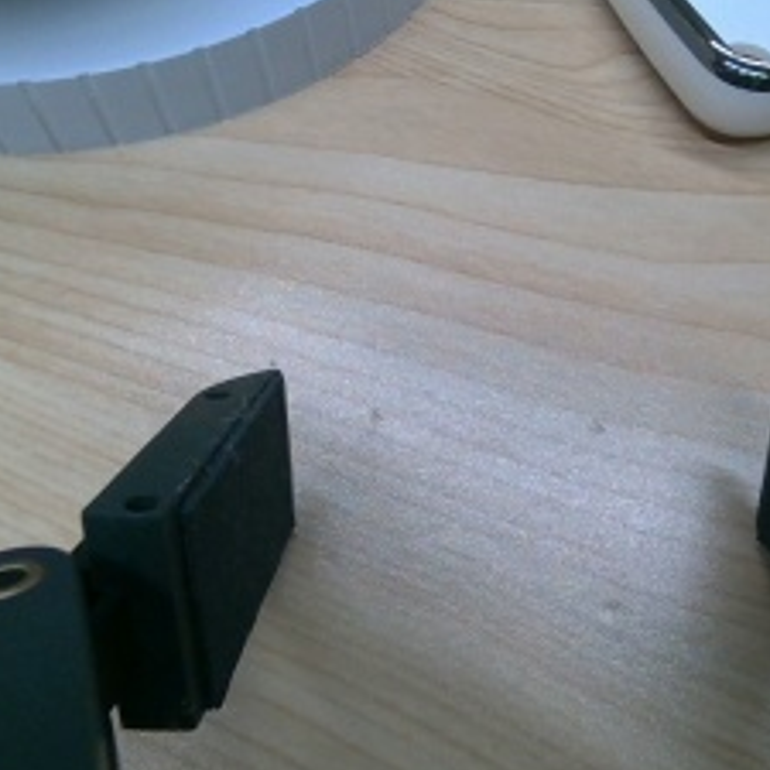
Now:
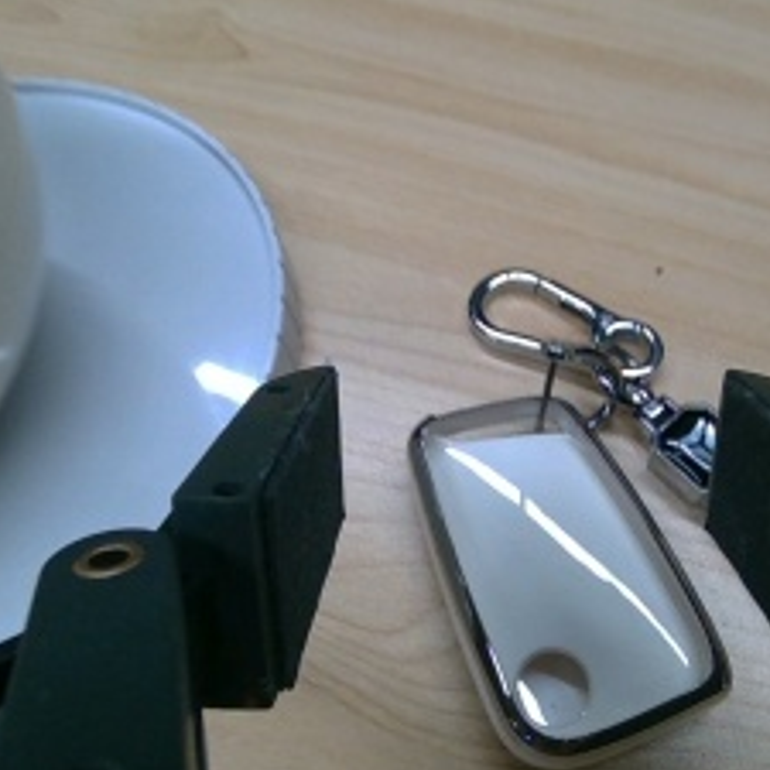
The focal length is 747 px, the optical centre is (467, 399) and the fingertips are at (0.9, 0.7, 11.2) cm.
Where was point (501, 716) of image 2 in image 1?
[704, 77]
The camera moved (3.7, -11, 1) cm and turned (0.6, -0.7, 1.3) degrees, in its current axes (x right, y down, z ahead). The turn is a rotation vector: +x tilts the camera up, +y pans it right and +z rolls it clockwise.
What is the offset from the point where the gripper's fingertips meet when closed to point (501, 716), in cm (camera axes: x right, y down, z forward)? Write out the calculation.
Match in image 1: (704, 77)
Lens distortion: small
Corrected for the turn = (704, 77) rotated by (-0.6, 0.7, -1.3) degrees = (706, 80)
Parallax in y = 80 - 716 = -636 px
Pixels from centre = 80 - 399 = -319 px
Depth = (focal length × move down - pixels from centre × move ahead) / parallax = (747 × (-11) - (-319) × 1) / (-636) = (-8217 - (-319)) / (-636) = -7898 / (-636) = 12.4 cm
Right of the camera = (x - centre x) × depth / focal length = (501 - 467) × 12.4 / 747 = 0.6 cm
Down from the camera = (y - centre y) × depth / focal length = (716 - 399) × 12.4 / 747 = 5.3 cm
From the fingertips = (right, down, depth) - fingertips = (0.6, 5.3, 12.4) - (0.9, 0.7, 11.2) = (-0.3, 4.6, 1.2) cm
Would closing now pinch that exact spot? no
